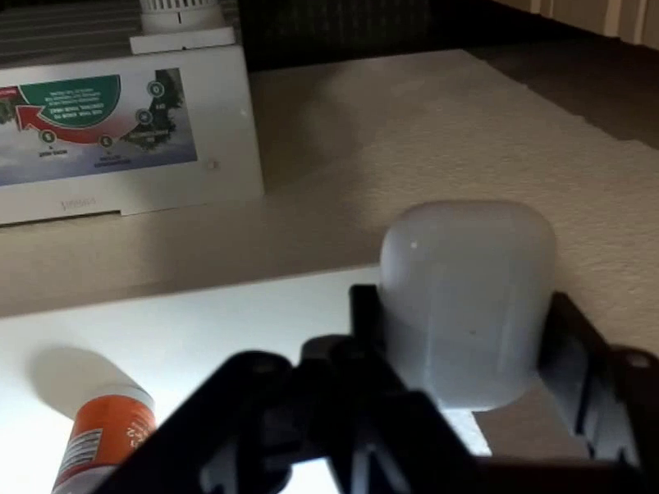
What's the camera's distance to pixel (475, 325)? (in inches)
5.9 inches
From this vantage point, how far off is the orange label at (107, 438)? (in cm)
35.1 centimetres
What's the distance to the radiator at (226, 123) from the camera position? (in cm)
50.0 centimetres
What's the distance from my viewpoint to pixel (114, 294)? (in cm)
38.1 centimetres
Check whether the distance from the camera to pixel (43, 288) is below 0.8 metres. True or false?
true
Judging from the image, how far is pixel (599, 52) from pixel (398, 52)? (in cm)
34.3 centimetres
